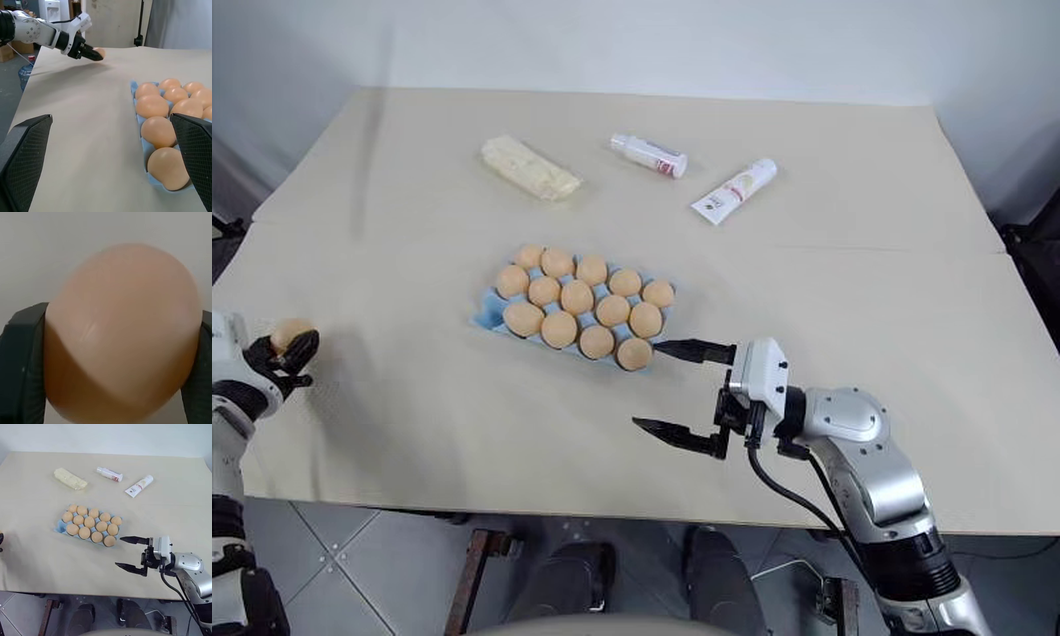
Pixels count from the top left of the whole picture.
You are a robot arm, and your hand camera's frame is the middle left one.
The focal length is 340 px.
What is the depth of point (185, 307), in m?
0.079
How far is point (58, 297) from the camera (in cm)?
8.5
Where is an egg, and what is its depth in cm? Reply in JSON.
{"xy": [121, 335], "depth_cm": 7.3}
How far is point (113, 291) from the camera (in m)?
0.077
